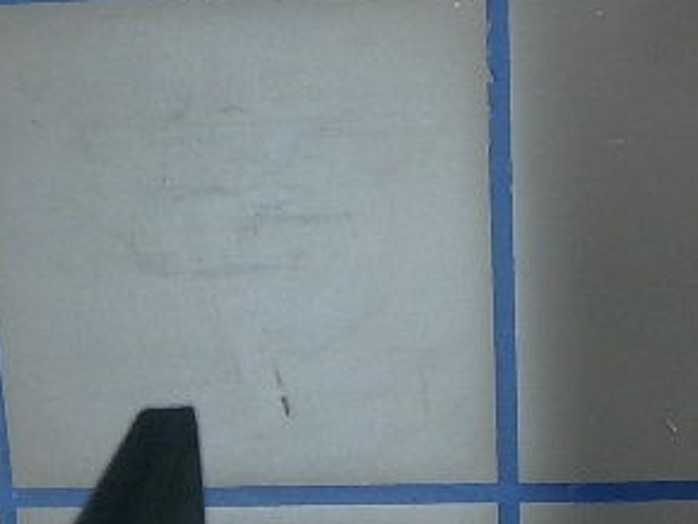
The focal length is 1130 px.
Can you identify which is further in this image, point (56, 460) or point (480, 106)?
point (56, 460)

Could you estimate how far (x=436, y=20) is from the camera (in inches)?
18.66

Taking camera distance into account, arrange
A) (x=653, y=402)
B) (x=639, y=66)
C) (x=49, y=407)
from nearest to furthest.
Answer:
(x=639, y=66)
(x=653, y=402)
(x=49, y=407)

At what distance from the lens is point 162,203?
51.3 cm

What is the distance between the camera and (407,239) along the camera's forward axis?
502 millimetres

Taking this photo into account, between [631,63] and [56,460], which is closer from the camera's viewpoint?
[631,63]

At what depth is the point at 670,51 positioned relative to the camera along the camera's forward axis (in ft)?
1.521

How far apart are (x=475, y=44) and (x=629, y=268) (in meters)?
0.120

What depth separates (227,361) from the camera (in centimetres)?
52.9

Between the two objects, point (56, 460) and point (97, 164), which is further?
point (56, 460)

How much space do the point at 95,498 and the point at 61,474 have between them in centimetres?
44.9

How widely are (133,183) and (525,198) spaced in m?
0.174

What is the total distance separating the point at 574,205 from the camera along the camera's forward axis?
48.7 centimetres

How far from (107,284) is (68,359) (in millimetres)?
41

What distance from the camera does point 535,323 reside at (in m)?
0.504

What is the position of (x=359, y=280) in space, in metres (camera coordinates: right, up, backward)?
(0.005, -0.008, -0.510)

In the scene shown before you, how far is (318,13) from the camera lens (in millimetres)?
480

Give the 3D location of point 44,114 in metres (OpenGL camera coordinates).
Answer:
(-0.134, 0.066, -0.509)

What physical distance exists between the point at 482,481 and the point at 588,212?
0.136 meters

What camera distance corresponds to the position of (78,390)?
0.542 meters

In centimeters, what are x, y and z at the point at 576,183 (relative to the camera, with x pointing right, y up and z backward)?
(9.9, 3.4, -48.4)

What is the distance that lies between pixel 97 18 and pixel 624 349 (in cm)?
27.5

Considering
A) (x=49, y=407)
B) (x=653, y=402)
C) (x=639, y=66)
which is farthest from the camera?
(x=49, y=407)
